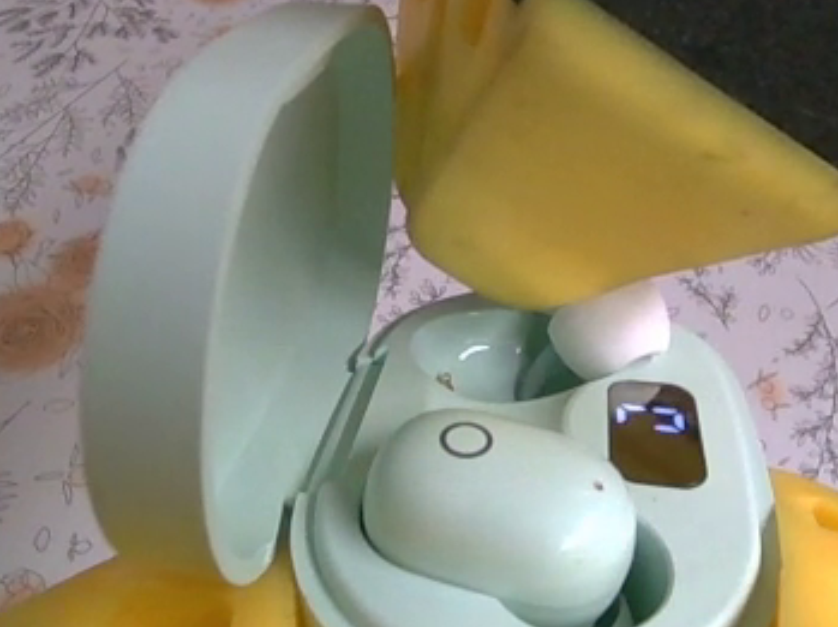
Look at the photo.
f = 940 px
- How long is the earbud at x=498, y=508 in actual size (cm)? No need to be exact. Digits only.
= 2
- Tell me the distance from the viewpoint to the earbud at x=498, y=508. Measure in cm. No need to be exact. Digits only.
= 7
